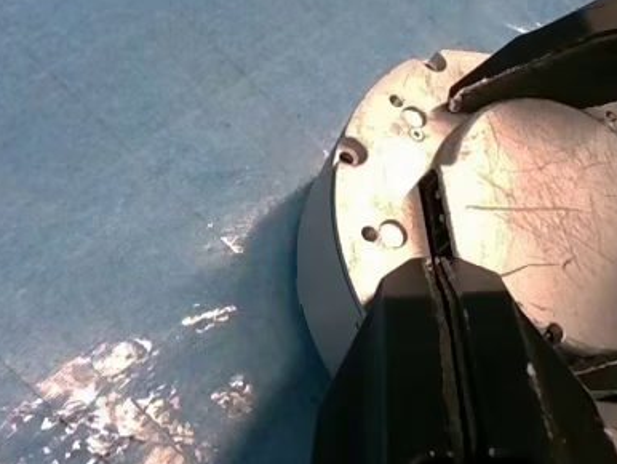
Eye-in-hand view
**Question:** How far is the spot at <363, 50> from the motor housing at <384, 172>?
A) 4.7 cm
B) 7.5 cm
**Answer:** B)

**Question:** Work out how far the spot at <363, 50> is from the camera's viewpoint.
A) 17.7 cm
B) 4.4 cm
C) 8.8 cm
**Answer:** A)

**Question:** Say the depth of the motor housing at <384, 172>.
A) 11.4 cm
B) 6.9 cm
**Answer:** A)

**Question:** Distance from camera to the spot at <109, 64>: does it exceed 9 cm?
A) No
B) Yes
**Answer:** B)

